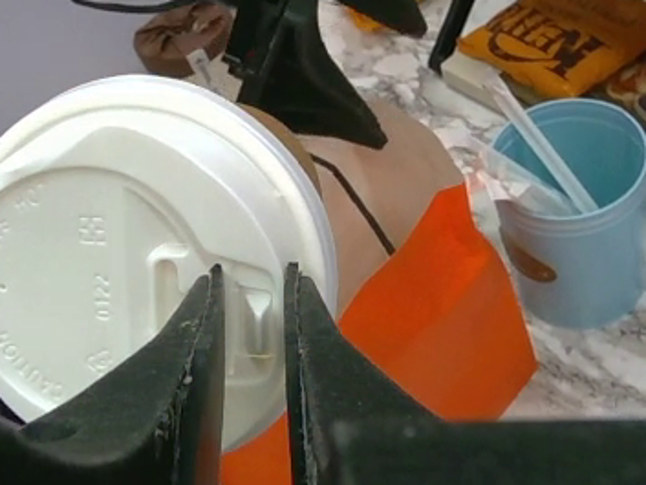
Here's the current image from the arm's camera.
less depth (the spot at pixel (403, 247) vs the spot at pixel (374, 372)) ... the spot at pixel (374, 372)
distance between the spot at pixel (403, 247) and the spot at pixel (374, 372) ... 11.2 in
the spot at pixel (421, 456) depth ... 1.3 in
